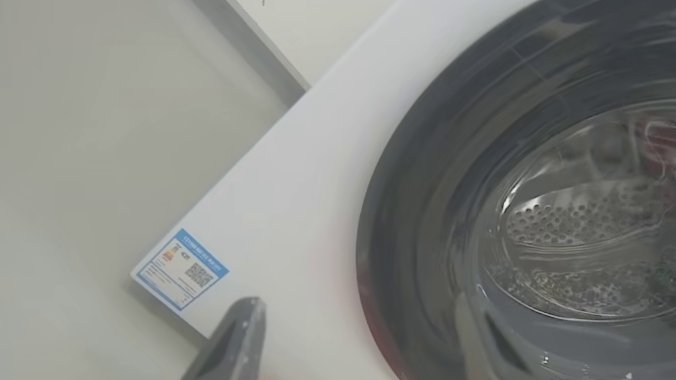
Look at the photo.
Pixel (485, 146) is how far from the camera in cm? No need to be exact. 37
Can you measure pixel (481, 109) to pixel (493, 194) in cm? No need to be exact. 8
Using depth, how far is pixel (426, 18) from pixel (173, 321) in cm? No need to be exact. 46
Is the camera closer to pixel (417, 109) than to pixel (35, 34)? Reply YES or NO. YES.
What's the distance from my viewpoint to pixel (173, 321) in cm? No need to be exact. 60
